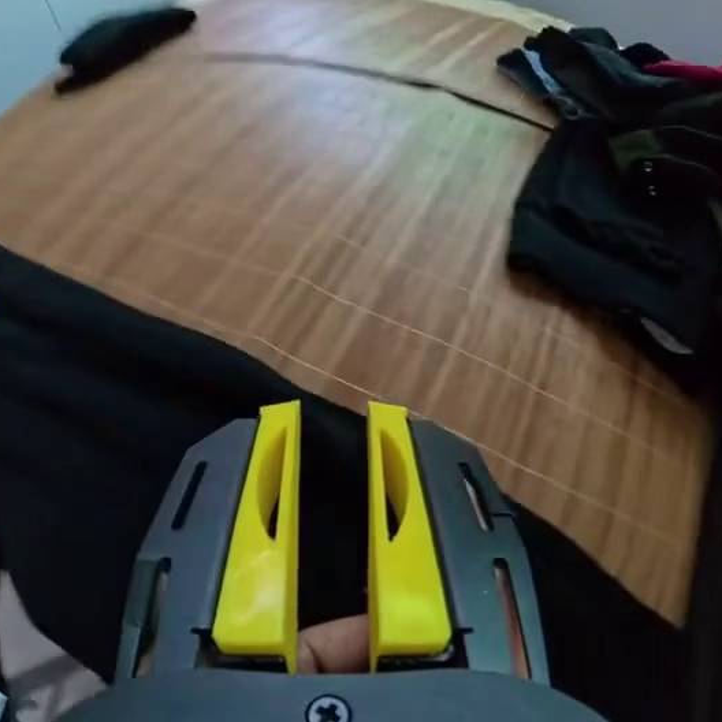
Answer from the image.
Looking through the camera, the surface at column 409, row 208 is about 46.8 cm away.
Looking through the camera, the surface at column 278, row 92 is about 61.2 cm away.
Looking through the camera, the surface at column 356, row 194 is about 47.7 cm away.
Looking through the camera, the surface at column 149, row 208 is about 47.7 cm away.
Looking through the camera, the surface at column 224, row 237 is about 44.7 cm away.
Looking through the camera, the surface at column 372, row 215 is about 46.1 cm away.
